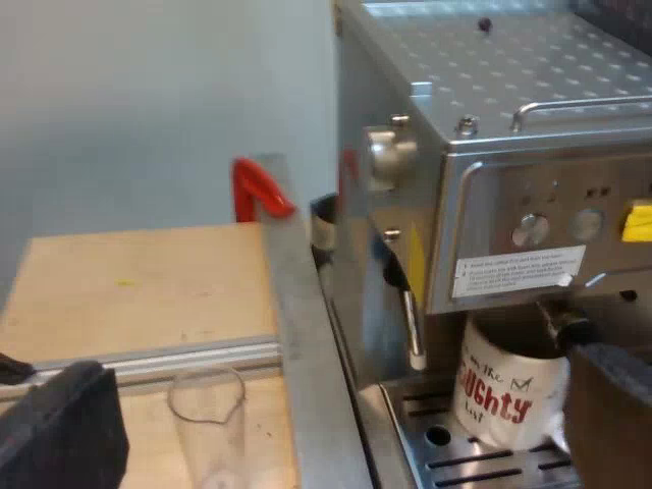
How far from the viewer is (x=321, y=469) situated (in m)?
0.445

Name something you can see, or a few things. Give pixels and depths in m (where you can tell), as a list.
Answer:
- steam wand (410, 321): 0.466 m
- worktop (143, 285): 0.680 m
- measuring glass (209, 418)
- drip tray (458, 460): 0.451 m
- aluminium rail (306, 336): 0.554 m

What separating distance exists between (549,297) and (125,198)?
816mm

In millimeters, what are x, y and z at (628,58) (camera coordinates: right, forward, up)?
(167, 355, 115)

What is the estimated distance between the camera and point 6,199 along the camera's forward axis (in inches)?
37.80

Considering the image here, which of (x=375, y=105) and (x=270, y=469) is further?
(x=270, y=469)

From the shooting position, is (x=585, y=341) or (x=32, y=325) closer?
(x=585, y=341)

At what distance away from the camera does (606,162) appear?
0.936 feet

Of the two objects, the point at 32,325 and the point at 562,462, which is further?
the point at 32,325

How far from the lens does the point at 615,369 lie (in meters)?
0.101

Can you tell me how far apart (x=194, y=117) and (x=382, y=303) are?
611mm

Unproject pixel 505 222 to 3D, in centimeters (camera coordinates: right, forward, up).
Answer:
(8.1, 29.3, 1.8)

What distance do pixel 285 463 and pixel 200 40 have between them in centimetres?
64.2

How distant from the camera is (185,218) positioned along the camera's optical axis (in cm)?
104.6

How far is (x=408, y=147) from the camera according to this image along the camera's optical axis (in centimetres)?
31.0

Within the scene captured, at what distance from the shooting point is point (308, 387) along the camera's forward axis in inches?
19.90

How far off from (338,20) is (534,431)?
1.044 ft

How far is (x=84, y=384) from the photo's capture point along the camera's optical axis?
0.105 meters
